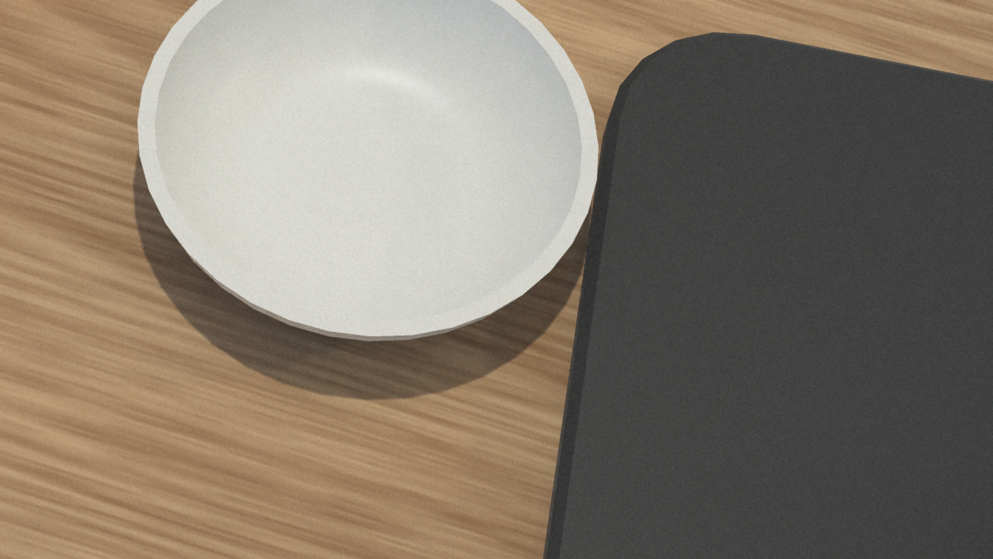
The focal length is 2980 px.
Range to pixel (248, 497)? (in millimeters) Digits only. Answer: 513
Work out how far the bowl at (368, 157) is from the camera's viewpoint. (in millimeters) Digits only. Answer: 546
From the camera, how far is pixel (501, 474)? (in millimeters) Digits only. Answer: 522
